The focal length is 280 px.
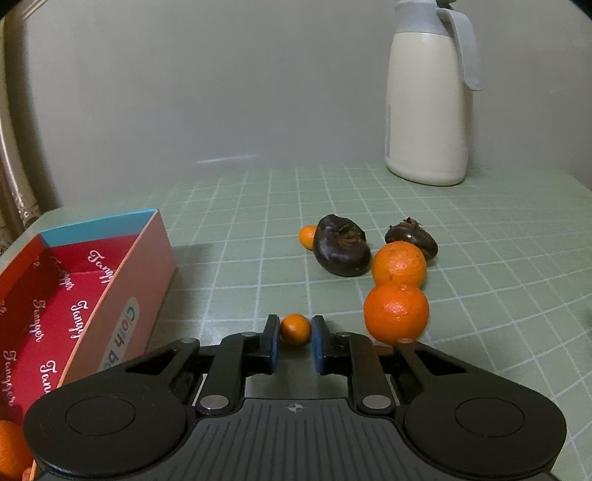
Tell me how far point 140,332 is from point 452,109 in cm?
39.0

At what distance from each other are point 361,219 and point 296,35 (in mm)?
313

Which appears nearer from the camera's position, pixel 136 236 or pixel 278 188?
pixel 136 236

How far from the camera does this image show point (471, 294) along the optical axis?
0.582 ft

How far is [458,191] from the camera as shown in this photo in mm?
323

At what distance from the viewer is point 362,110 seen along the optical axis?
39.5cm

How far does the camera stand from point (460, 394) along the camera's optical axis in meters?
0.06

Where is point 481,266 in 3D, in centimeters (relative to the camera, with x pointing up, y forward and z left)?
(-1.0, 20.1, -16.2)

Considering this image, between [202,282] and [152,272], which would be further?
[202,282]

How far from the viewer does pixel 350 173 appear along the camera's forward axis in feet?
1.26

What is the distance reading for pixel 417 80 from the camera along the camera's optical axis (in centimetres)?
26.3

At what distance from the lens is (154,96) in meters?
0.38

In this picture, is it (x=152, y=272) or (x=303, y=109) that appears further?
(x=303, y=109)

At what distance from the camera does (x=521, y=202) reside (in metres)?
0.29

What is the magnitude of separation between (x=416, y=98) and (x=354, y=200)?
0.16 m

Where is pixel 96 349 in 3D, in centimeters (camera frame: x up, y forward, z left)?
(-4.7, 10.7, 10.0)

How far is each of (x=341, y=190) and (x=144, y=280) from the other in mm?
253
